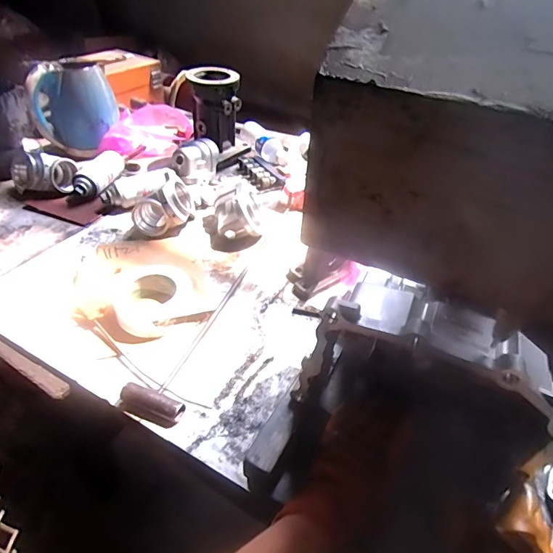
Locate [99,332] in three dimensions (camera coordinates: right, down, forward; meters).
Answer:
(-0.269, 0.085, 0.628)

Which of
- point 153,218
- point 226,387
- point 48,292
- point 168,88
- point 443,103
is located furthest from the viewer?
point 168,88

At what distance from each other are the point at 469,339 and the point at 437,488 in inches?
6.55

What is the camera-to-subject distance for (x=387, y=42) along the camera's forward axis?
0.20m

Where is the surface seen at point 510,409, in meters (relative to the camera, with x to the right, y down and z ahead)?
(0.239, 0.136, 0.423)

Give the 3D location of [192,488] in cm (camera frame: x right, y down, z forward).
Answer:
(-19.0, 48.1, 94.2)

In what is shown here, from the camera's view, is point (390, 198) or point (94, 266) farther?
point (94, 266)

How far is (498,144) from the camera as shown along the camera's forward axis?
18.4 centimetres

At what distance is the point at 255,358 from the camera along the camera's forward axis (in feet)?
2.01

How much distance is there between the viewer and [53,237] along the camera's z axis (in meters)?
0.81

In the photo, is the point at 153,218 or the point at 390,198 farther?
the point at 153,218

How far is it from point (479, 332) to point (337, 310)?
13.2 cm

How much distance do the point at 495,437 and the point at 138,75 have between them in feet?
4.31

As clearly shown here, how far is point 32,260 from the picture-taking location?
2.445 ft

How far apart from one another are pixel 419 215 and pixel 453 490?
0.32 meters

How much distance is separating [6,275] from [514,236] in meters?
0.75

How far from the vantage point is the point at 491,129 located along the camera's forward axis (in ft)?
0.59

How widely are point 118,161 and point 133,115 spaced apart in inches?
7.11

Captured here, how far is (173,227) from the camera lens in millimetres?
829

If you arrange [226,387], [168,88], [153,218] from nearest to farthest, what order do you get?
[226,387] → [153,218] → [168,88]

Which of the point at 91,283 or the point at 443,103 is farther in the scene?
the point at 91,283

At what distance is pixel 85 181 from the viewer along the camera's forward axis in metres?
0.90

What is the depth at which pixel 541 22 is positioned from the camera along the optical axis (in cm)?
19.1
